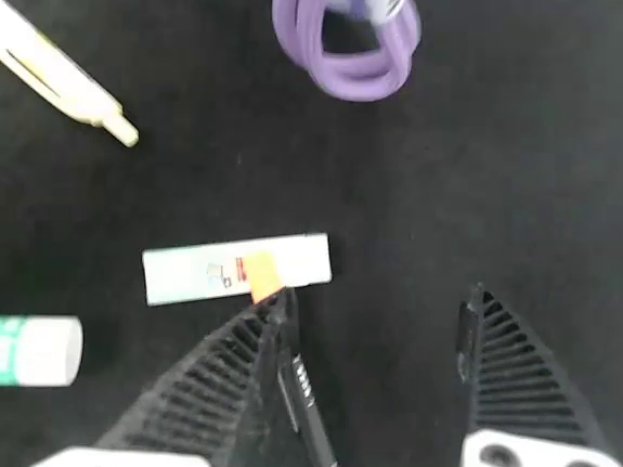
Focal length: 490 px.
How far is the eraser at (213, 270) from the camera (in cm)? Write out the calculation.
True span ≈ 6.2 cm
Opposite edges: (145, 278), (330, 259)
Apparent span = √((330 − 145)² + (278 − 259)²) = 186 px
Depth = focal length × true span / apparent span = 490 × 6.2 / 186 = 16.3 cm
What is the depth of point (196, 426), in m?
0.086
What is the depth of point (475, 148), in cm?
20.3
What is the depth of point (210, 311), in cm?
16.7
